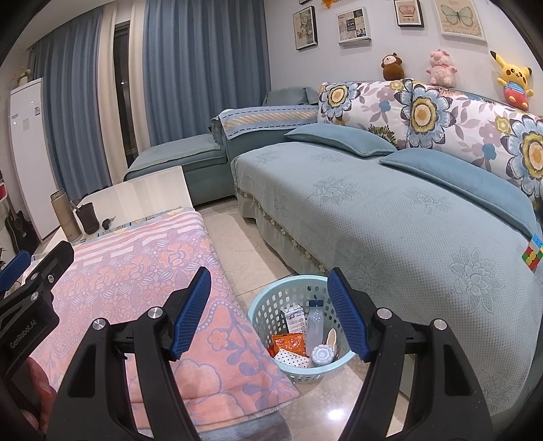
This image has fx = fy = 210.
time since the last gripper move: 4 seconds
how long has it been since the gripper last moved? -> 4 seconds
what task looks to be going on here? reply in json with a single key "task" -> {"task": "picking up or sorting litter in a basket"}
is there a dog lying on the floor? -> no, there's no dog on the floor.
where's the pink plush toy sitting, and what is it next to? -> it's sitting on top of the flowery sofa back, between the brown plush and the yellow one.
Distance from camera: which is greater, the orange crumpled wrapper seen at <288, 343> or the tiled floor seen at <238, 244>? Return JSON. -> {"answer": "tiled floor"}
